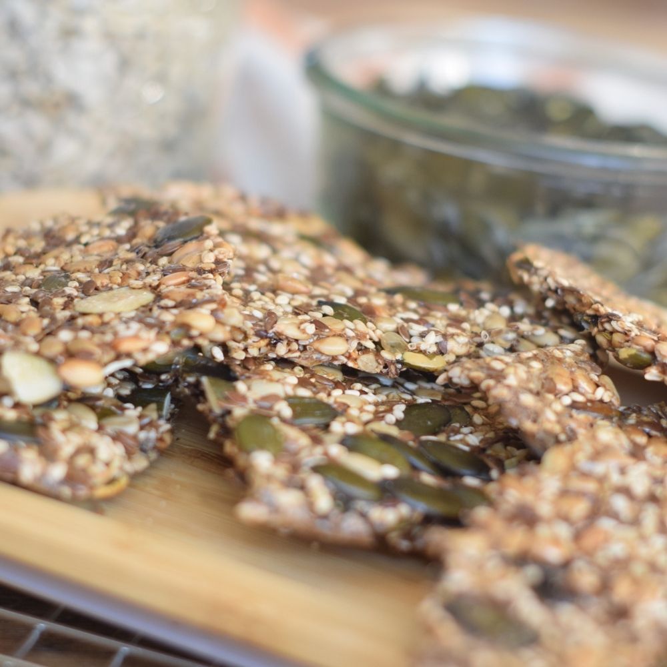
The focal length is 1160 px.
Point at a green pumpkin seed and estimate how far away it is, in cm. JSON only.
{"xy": [490, 621], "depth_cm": 14.5}
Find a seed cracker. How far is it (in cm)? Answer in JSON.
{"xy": [353, 297], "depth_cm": 19.8}
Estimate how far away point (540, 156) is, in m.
0.24
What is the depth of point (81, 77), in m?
0.24
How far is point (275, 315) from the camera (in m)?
0.18
